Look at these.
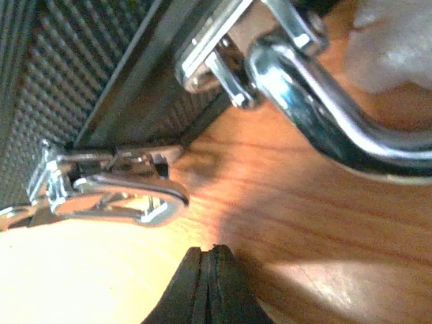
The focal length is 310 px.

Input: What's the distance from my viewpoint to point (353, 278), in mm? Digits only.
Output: 70
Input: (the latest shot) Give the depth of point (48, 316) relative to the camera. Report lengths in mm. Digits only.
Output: 241
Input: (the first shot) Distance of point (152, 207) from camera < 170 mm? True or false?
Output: True.
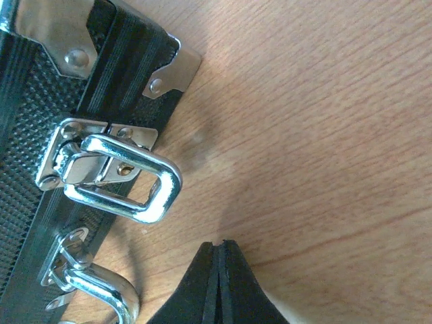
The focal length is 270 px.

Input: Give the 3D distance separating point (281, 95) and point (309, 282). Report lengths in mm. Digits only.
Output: 61
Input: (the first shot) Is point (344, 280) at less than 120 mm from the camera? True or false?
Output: True.
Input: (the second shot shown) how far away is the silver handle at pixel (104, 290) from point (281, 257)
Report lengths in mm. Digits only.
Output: 75
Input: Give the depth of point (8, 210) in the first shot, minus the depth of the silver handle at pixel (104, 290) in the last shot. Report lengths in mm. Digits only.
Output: -30
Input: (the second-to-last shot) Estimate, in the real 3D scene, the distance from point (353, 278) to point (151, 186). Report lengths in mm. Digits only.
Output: 51
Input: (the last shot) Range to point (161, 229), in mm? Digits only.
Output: 116
